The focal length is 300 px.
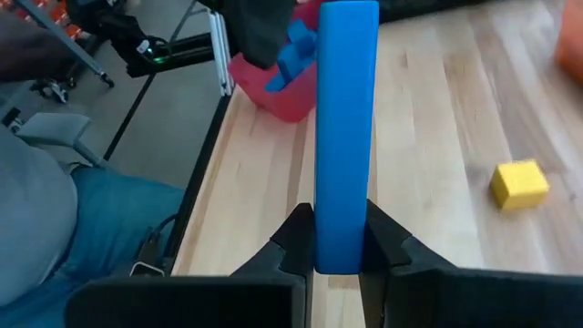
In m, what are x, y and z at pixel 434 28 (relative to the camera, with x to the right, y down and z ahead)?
(0.205, -0.201, 0.430)

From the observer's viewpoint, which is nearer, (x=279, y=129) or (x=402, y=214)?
(x=402, y=214)

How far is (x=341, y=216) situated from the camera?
0.279 feet

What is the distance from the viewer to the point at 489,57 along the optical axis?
1.210 feet

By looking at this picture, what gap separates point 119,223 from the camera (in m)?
0.64

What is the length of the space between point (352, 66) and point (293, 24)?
1.399 feet

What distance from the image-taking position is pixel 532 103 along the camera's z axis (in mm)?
315

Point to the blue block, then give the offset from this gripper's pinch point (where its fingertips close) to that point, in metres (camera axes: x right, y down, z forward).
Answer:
(345,239), offset (0.004, 0.003, -0.023)

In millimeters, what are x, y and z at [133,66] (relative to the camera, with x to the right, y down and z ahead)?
(-335, -202, 604)

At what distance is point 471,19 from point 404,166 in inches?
10.44

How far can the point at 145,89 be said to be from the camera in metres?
2.19

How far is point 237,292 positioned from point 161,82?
2.45 meters

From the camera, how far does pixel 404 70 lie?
15.83 inches

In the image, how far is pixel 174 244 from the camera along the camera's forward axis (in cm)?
35.6

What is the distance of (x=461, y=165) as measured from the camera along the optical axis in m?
0.30

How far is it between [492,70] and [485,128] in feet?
0.30

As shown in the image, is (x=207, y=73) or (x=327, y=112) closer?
(x=327, y=112)
